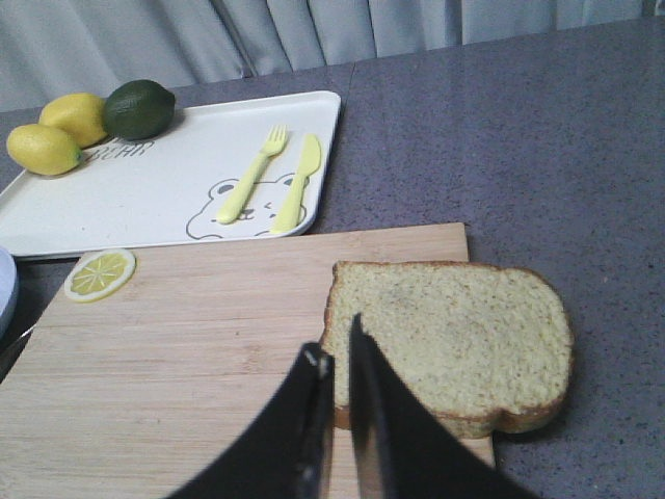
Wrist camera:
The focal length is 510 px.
what depth is the surface at <124, 373> at
Use meters. Answer: roughly 0.342 m
what depth is the surface at <520, 362> at
Use meters. Answer: roughly 0.273 m
what depth is the surface at <233, 103> at
Use meters. Answer: roughly 0.634 m
what depth is the surface at <273, 167> at
Use meters. Answer: roughly 0.523 m
what depth is the surface at <292, 388> at
Use meters. Answer: roughly 0.090 m
what depth is the surface at <221, 399> at
Use meters. Answer: roughly 0.312 m
